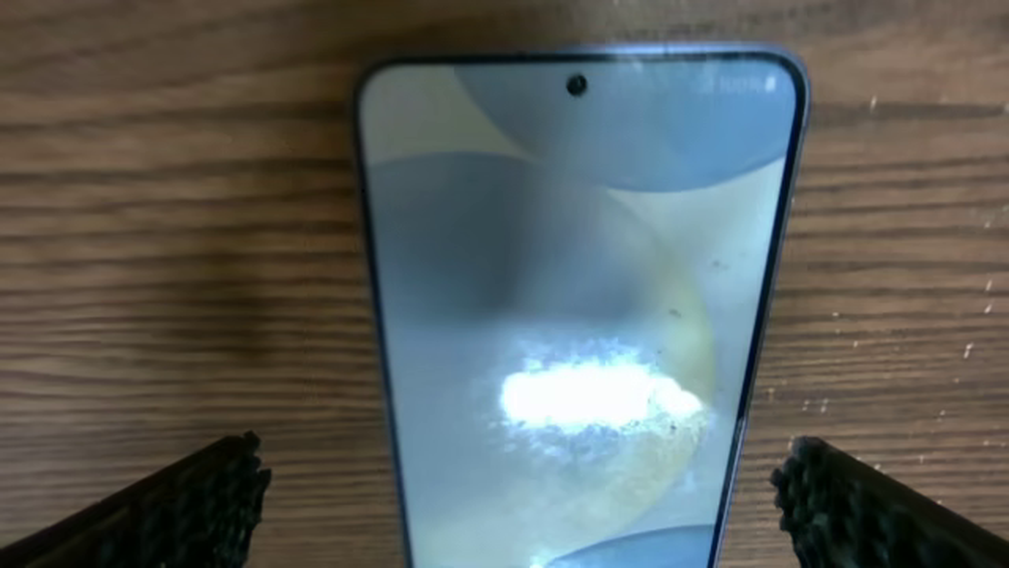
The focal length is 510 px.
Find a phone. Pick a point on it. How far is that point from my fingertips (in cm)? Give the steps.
Where the fingertips would meet: at (500, 466), depth: about 9.5 cm
Phone: at (579, 172), depth: about 9.1 cm
Ahead = object depth - fingertip depth = 9.1 - 9.5 = -0.4 cm
Right of the fingertips: about 1.4 cm
Down from the fingertips: about -5.4 cm
Distance = sqrt(ahead^2 + right^2 + down^2) = sqrt((-0.4)^2 + 1.4^2 + (-5.4)^2) = 5.6 cm
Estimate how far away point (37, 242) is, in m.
0.104
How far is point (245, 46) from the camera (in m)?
0.090
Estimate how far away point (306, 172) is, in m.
0.098
